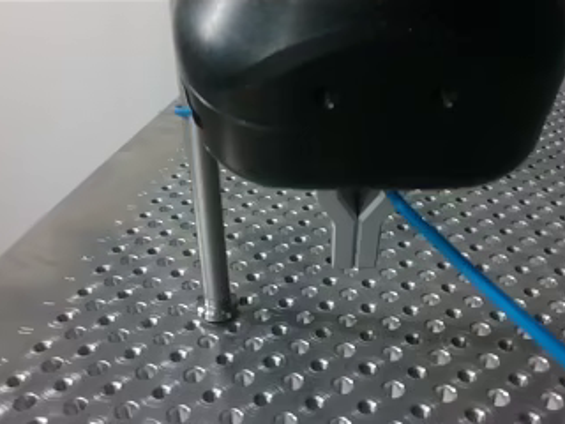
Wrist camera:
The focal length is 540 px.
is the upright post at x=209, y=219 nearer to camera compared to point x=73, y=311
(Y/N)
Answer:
Y
